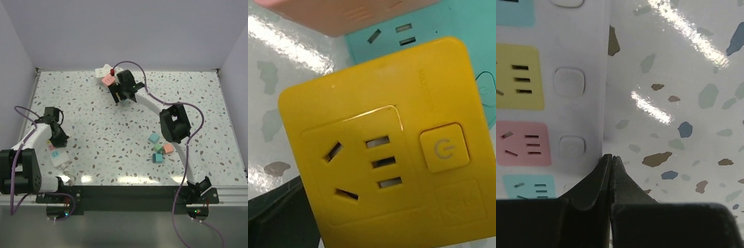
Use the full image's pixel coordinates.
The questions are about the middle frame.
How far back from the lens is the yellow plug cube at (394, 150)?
0.089 metres

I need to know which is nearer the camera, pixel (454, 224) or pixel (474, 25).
Pixel (454, 224)

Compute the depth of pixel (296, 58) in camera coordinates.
0.181 metres

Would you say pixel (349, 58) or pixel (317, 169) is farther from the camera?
Pixel (349, 58)

